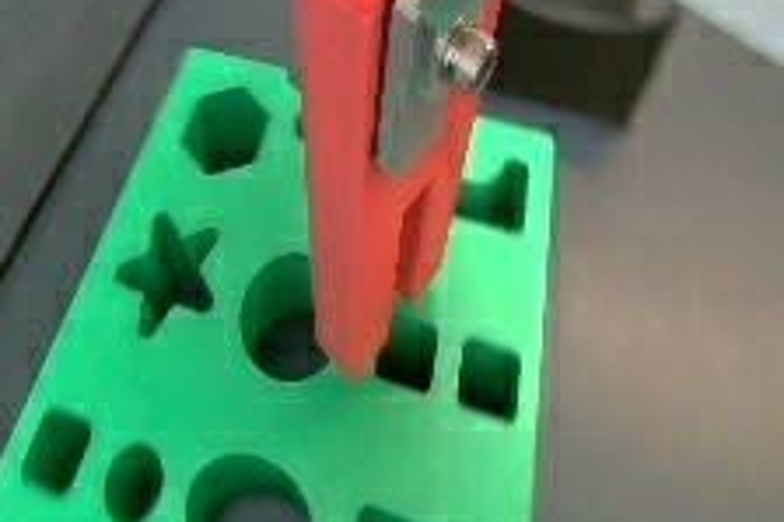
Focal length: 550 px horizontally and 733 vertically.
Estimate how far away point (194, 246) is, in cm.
30.4
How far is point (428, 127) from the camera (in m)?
0.141
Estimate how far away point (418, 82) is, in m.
0.116
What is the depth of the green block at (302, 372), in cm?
26.2
